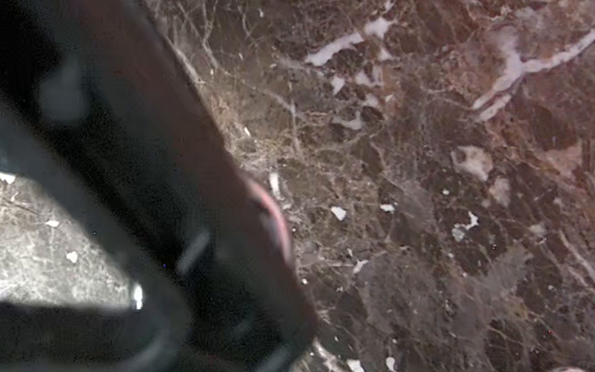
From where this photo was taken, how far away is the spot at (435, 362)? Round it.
21 centimetres.
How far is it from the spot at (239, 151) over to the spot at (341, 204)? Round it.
5 centimetres.
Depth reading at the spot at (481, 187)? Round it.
23 centimetres.
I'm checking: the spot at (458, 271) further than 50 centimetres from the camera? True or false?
False.
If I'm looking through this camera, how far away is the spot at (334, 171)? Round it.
22 centimetres.
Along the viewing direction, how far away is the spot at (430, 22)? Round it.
23 centimetres.
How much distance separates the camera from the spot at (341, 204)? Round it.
22 centimetres.
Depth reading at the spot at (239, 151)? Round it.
21 centimetres.
